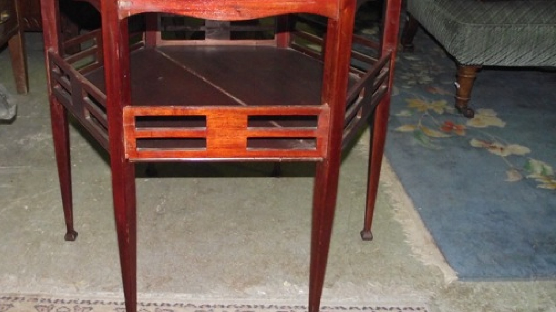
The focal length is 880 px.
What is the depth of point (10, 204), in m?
2.323
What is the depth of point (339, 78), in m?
1.644
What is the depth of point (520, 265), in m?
2.055
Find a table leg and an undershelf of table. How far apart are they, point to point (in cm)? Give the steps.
Table leg: pixel (115, 135), depth ≈ 168.5 cm
Undershelf of table: pixel (222, 102), depth ≈ 184.6 cm
Difference in the image plane ≈ 21.7 cm
Depth difference = 184.6 - 168.5 = 16.1 cm
Distance = √(difference in the image plane² + depth difference²) = √(21.7² + 16.1²) = 27.0 cm
